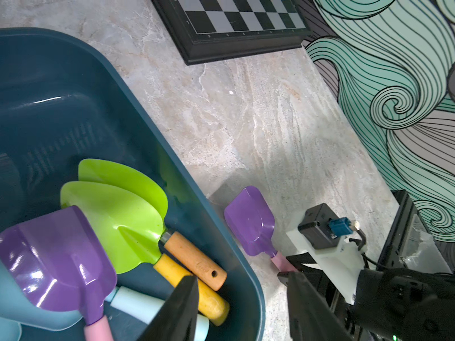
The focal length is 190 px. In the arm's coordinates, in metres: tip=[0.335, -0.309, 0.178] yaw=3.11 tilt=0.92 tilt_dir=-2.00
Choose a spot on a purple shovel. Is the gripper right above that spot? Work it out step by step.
Purple shovel: at (250, 219)
Where the gripper would land: (184, 263)
Offset right in the picture ~ 0.082 m
Offset up in the picture ~ 0.050 m
Picture right, in the arm's axes = (cos(yaw), sin(yaw)) = (cos(3.11), sin(3.11)) = (-1.000, 0.032)
Picture up, in the arm's axes = (-sin(yaw), cos(yaw)) = (-0.032, -1.000)
Move = offset right * picture right + offset up * picture up = 0.082 * (-1.000, 0.032) + 0.050 * (-0.032, -1.000) = (-0.084, -0.047) m
Target = tip + move = (0.335, -0.309) + (-0.084, -0.047) = (0.251, -0.356) m
Length of the move = sqrt((-0.084)**2 + (-0.047)**2) = 0.096 m
Lined up (within 0.02 m)? 0.096 >= 0.02, so no
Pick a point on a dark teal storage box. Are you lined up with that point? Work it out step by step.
Dark teal storage box: at (58, 111)
Where the gripper would land: (184, 263)
Offset right in the picture ~ -0.152 m
Offset up in the picture ~ 0.150 m
Picture right, in the arm's axes = (cos(yaw), sin(yaw)) = (cos(3.11), sin(3.11)) = (-1.000, 0.032)
Picture up, in the arm's axes = (-sin(yaw), cos(yaw)) = (-0.032, -1.000)
Move = offset right * picture right + offset up * picture up = -0.152 * (-1.000, 0.032) + 0.150 * (-0.032, -1.000) = (0.147, -0.155) m
Target = tip + move = (0.335, -0.309) + (0.147, -0.155) = (0.482, -0.464) m
Length of the move = sqrt(0.147**2 + (-0.155)**2) = 0.214 m
Lined up (within 0.02 m)? 0.214 >= 0.02, so no
